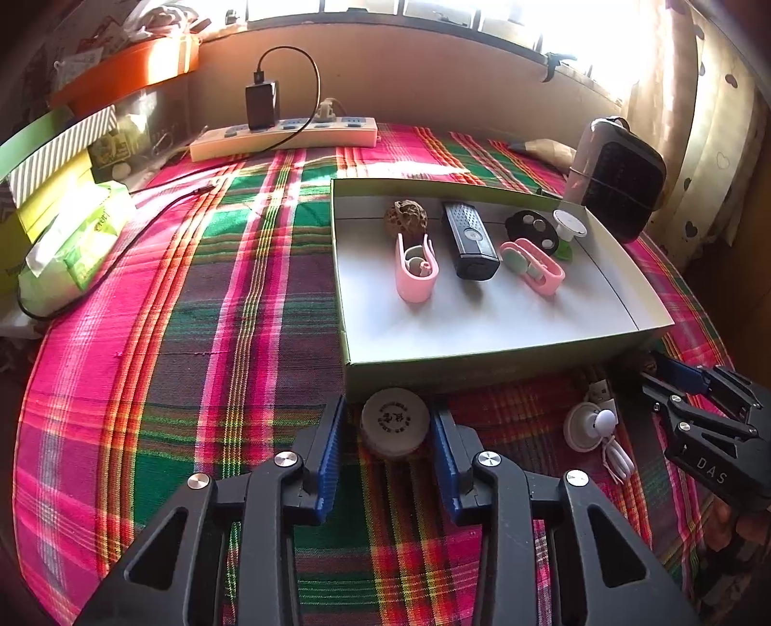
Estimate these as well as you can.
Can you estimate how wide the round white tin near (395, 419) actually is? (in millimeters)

29 millimeters.

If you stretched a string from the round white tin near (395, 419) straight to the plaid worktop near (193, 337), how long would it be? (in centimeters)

11.9 centimeters.

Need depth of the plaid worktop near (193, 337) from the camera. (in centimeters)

14.2 centimeters.

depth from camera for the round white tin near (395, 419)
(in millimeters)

115 millimeters.

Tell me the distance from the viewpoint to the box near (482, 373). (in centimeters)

12.5 centimeters.

